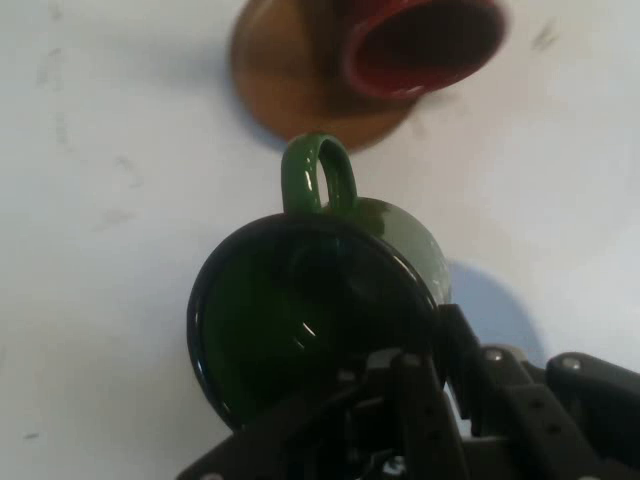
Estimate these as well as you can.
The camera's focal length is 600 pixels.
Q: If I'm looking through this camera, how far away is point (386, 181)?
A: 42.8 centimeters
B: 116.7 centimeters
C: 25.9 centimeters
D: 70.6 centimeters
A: A: 42.8 centimeters
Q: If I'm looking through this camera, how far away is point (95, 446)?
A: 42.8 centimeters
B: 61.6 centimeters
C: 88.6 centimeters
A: A: 42.8 centimeters
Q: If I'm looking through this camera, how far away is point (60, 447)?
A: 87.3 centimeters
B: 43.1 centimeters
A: B: 43.1 centimeters
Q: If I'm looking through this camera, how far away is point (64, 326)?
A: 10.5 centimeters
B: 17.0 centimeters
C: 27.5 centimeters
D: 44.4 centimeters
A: D: 44.4 centimeters
